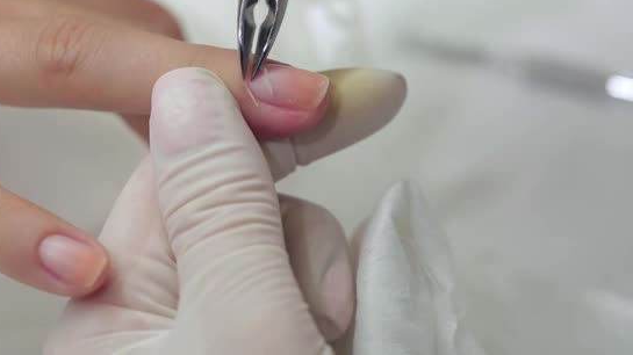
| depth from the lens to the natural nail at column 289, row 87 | 156 millimetres |
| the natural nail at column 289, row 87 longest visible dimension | 12 millimetres |
